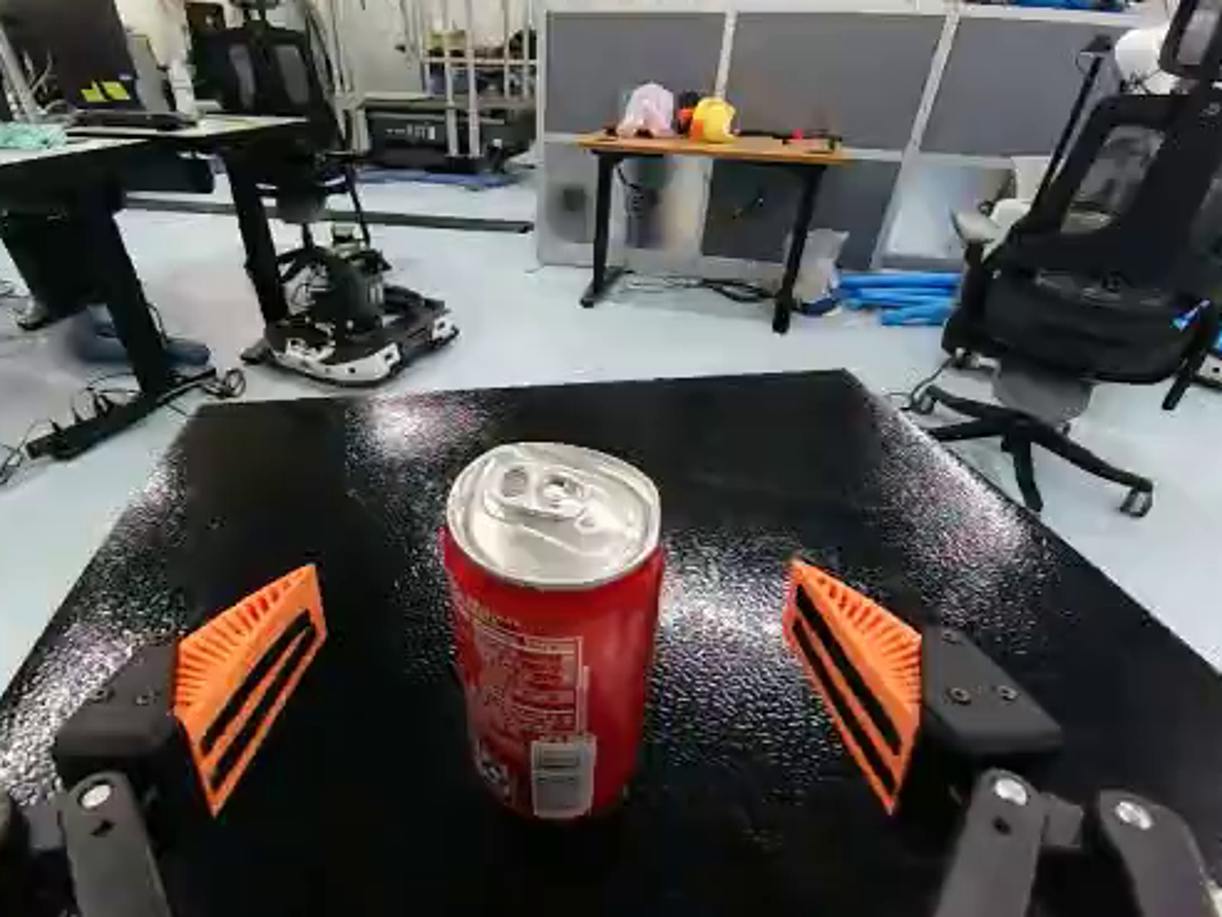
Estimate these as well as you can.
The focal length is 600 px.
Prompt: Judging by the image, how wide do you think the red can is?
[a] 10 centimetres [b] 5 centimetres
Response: [b] 5 centimetres

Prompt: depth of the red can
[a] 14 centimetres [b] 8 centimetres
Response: [a] 14 centimetres

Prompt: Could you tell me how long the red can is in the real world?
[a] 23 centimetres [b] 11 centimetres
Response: [b] 11 centimetres

